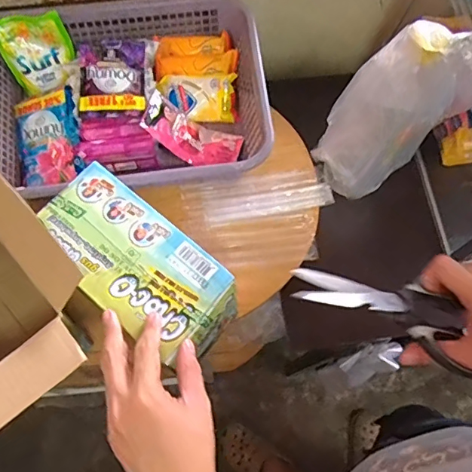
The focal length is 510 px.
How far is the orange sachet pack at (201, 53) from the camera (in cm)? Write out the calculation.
Edge pixels: (154, 60), (238, 51)
True size ≈ 11.6 cm
Size in the image = √((238 - 154)² + (60 - 51)²) = 84 px
Depth = focal length · true size / size in the image = 510 · 11.6 / 84 = 70.4 cm
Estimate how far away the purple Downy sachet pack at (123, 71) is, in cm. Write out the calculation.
Edge pixels: (81, 76), (153, 76)
True size ≈ 9.3 cm
Size in the image = 153 - 81 = 72 px
Depth = focal length · true size / size in the image = 510 · 9.3 / 72 = 65.9 cm
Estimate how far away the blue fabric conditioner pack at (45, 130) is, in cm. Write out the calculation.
Edge pixels: (41, 96), (56, 184)
True size ≈ 11.5 cm
Size in the image = √((56 - 41)² + (184 - 96)²) = 89 px
Depth = focal length · true size / size in the image = 510 · 11.5 / 89 = 65.9 cm
